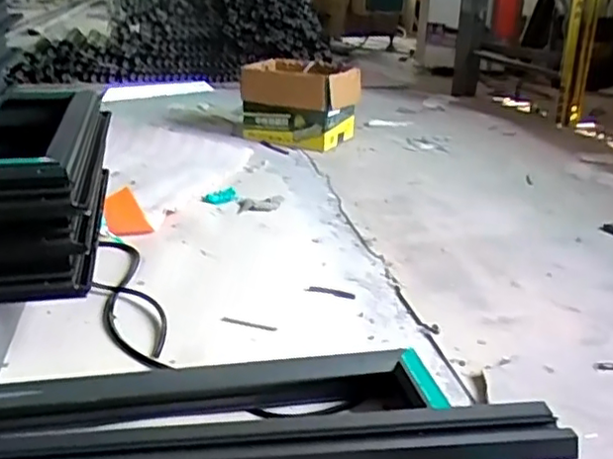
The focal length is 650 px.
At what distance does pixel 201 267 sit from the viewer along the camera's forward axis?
1.258 meters

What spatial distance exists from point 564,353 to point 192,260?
70.4 cm

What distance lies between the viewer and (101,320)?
3.468 ft

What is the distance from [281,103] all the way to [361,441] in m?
1.596

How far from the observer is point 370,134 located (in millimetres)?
2325

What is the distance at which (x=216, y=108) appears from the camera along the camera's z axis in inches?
102.25

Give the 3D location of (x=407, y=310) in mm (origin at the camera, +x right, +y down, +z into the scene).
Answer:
(181, 145, 1172)

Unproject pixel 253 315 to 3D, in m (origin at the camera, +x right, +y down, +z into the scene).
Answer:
(-0.090, 0.144, 1.103)

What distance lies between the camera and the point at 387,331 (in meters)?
1.113

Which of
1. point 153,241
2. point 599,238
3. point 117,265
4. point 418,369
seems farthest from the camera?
point 599,238

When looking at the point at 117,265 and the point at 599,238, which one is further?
the point at 599,238

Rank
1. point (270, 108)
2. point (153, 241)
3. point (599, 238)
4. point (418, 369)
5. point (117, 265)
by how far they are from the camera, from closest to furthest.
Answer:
point (418, 369) < point (117, 265) < point (153, 241) < point (599, 238) < point (270, 108)

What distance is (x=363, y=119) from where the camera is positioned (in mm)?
2427

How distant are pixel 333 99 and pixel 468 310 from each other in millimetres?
1053

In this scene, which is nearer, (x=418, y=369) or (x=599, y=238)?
(x=418, y=369)

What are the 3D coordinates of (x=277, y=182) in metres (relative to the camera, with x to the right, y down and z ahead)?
(-0.080, -0.131, 1.815)

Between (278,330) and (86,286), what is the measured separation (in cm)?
30.9

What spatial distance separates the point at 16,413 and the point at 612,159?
1908 mm

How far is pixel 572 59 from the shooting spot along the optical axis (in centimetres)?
255.5

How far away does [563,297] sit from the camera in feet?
4.018

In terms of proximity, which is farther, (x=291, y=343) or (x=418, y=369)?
(x=291, y=343)

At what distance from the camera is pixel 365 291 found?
1.232 m

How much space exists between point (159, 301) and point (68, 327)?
5.92 inches
